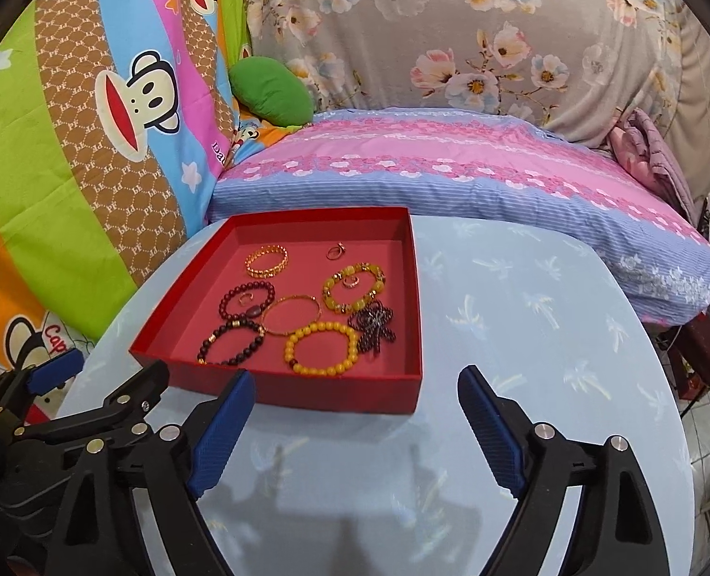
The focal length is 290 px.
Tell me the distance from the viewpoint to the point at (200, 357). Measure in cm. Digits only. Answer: 24.5
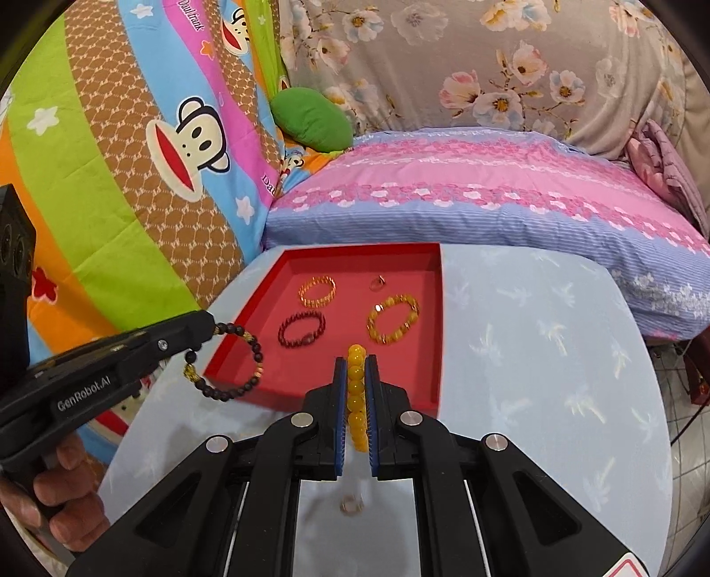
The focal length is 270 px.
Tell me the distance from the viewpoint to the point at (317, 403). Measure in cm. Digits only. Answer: 8.7
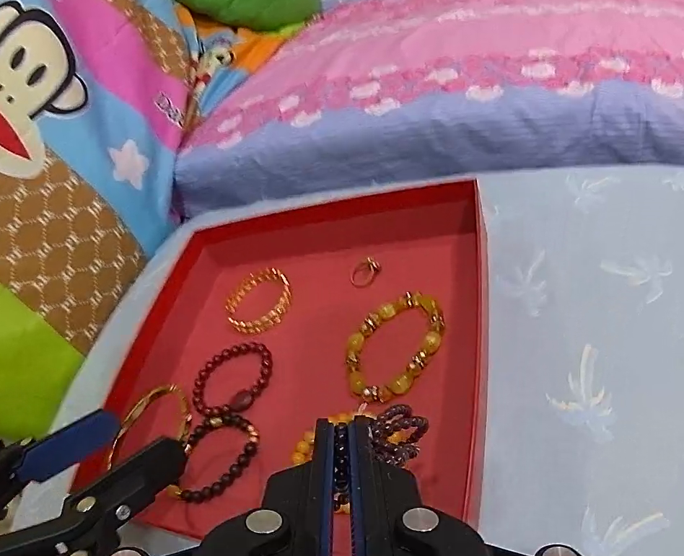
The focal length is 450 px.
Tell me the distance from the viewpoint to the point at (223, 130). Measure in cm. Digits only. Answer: 56.3
